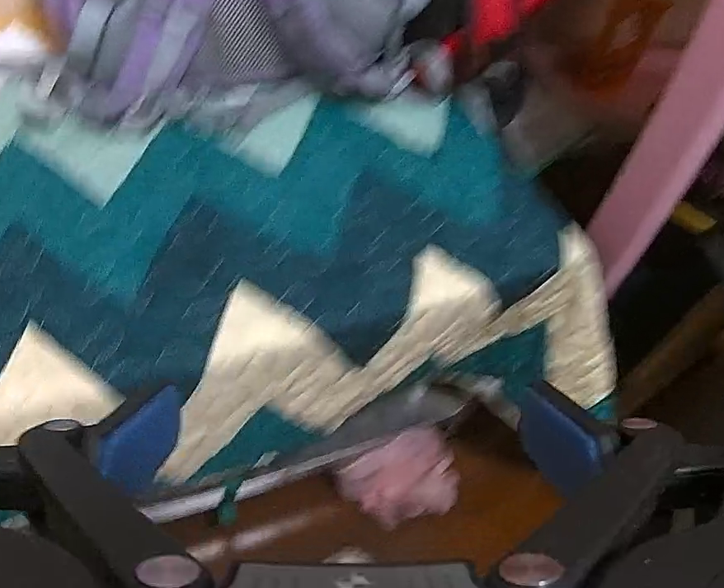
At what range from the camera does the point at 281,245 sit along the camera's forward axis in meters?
0.454

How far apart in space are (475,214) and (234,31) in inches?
10.66

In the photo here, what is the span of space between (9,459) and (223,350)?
0.303m

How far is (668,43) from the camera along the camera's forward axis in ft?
3.413

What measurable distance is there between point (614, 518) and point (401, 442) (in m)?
0.650

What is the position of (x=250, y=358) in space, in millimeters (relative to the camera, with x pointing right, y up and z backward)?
(-72, -42, -398)

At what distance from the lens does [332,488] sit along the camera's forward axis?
72.7cm

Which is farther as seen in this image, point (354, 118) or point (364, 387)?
point (354, 118)

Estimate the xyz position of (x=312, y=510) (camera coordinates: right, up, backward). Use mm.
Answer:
(-57, -260, -707)

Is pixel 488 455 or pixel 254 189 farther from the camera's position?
pixel 488 455

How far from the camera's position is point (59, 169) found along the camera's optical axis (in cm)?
45.4

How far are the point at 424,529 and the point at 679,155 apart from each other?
1.678ft

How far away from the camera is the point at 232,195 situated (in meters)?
0.475

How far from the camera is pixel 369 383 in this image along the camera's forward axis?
19.25 inches

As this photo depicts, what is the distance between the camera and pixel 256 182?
0.490 metres

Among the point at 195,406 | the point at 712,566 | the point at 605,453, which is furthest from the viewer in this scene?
the point at 195,406

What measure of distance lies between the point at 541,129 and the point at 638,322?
1.021 feet

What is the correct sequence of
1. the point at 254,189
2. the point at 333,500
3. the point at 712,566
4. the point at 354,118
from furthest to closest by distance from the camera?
the point at 333,500 > the point at 354,118 > the point at 254,189 > the point at 712,566

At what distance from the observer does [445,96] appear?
0.603m

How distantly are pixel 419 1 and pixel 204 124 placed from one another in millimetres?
243

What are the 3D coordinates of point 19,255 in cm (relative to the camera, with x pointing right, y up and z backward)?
(-24.6, 2.4, -39.6)

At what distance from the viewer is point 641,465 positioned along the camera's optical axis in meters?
0.085
